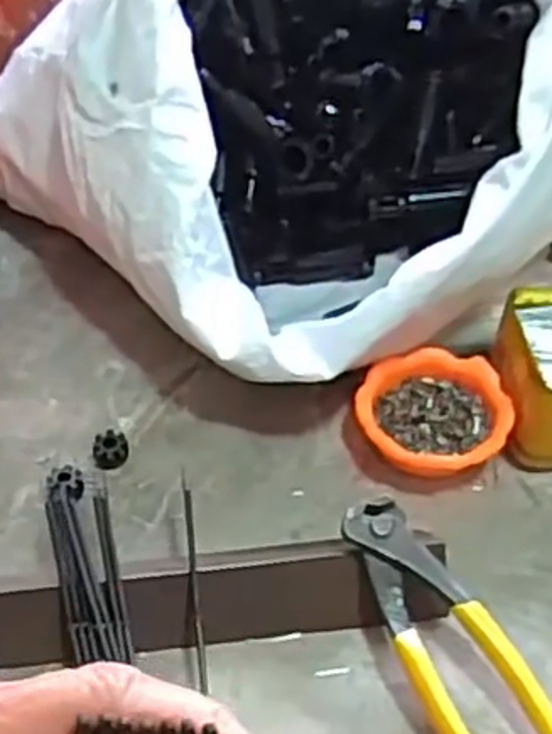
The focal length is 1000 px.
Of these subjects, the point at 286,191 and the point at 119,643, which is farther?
the point at 286,191

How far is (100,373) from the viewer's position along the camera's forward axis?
58.3 centimetres

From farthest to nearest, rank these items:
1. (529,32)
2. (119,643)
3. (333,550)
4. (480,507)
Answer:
(529,32) > (480,507) > (333,550) > (119,643)

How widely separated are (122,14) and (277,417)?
232 millimetres

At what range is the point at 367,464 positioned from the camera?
546 millimetres

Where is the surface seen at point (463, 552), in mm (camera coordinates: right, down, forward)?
(93, 94, 507)

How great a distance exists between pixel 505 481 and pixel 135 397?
0.207 m

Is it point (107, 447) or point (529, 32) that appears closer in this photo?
point (107, 447)

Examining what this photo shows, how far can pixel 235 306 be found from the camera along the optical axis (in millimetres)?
539

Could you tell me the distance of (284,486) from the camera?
0.534 m

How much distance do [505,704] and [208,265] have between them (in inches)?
10.71

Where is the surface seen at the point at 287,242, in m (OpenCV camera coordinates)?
(0.005, -0.074, 0.634)

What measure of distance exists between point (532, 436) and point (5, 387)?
0.290m

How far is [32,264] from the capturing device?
0.655m

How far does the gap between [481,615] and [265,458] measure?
15.3cm

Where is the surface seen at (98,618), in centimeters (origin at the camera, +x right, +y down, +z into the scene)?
(-7.9, 11.3, 43.5)

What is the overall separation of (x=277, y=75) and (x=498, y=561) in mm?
315

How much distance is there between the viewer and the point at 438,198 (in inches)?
22.98

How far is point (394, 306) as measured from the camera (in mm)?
515

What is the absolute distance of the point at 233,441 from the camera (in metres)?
0.554

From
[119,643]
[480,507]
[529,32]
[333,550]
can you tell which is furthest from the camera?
[529,32]

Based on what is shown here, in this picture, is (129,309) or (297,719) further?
(129,309)

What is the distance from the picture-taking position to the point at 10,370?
0.580 metres
